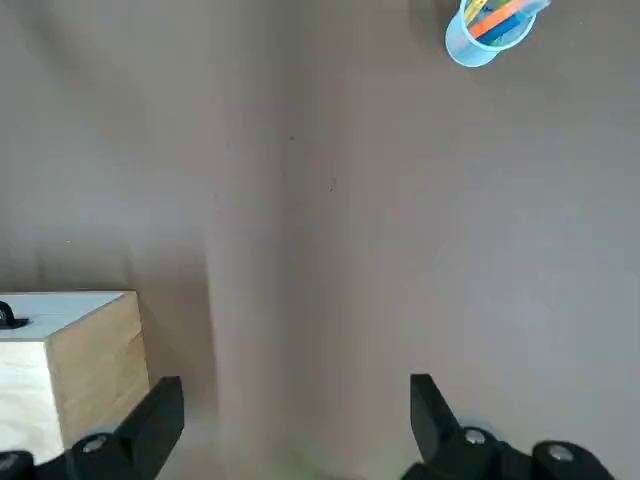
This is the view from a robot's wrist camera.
[request] Give the pixel coordinates of a cabinet.
[reply] [60, 349]
[request] What's the z-distance of the point at [621, 128] from the camera?
[reply] It's roughly 558 millimeters from the lens.
